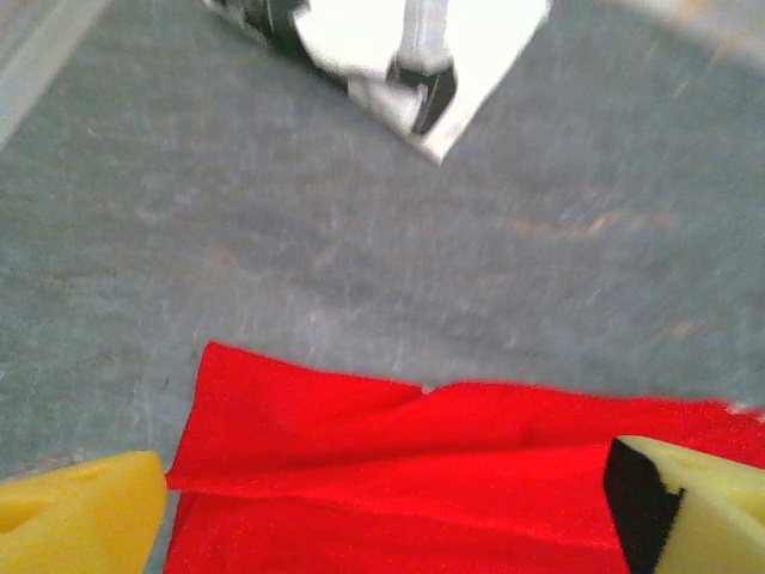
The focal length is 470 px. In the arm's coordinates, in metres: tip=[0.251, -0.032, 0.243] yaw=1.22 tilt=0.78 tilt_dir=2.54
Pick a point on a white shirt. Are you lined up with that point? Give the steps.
White shirt: at (383, 48)
Where the gripper would land if it went straight down: (303, 442)
Gap right in the picture ≈ 0.050 m
Gap up in the picture ≈ 0.305 m
Picture right, in the arm's axes = (cos(yaw), sin(yaw)) = (cos(1.22), sin(1.22)) = (0.344, 0.939)
Picture up, in the arm's axes = (-sin(yaw), cos(yaw)) = (-0.939, 0.344)
Move = gap right · picture right + gap up · picture up = 0.050 · (0.344, 0.939) + 0.305 · (-0.939, 0.344) = (-0.269, 0.152) m
Goal = tip + move = (0.251, -0.032) + (-0.269, 0.152) = (-0.018, 0.120) m
Length of the move = √((-0.269)² + 0.152²) = 0.309 m
Lined up (within 0.02 m)? 0.309 ≥ 0.02, so no
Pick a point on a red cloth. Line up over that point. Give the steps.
Red cloth: at (418, 466)
Where the gripper would land if it went straight down: (303, 442)
Gap right in the picture ≈ 0.072 m
Gap up in the picture ≈ -0.015 m
Picture right, in the arm's axes = (cos(yaw), sin(yaw)) = (cos(1.22), sin(1.22)) = (0.344, 0.939)
Picture up, in the arm's axes = (-sin(yaw), cos(yaw)) = (-0.939, 0.344)
Move = gap right · picture right + gap up · picture up = 0.072 · (0.344, 0.939) + (-0.015) · (-0.939, 0.344) = (0.039, 0.062) m
Goal = tip + move = (0.251, -0.032) + (0.039, 0.062) = (0.290, 0.030) m
Length of the move = √(0.039² + 0.062²) = 0.073 m
Lined up before the move (within 0.02 m)? 0.073 ≥ 0.02, so no
